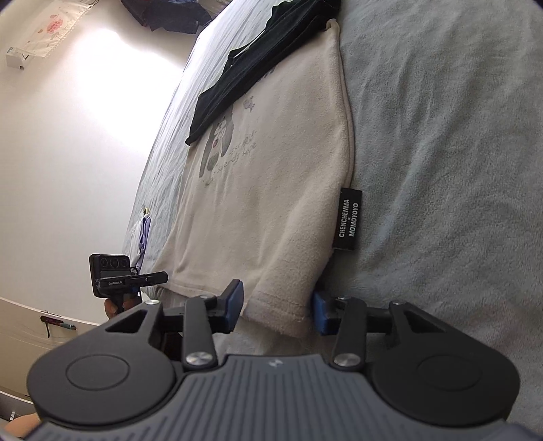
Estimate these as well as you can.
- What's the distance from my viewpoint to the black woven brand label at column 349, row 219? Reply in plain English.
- From the lens, the black woven brand label at column 349, row 219 is about 0.132 meters away.
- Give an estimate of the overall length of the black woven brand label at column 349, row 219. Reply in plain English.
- The estimate for the length of the black woven brand label at column 349, row 219 is 0.034 meters.
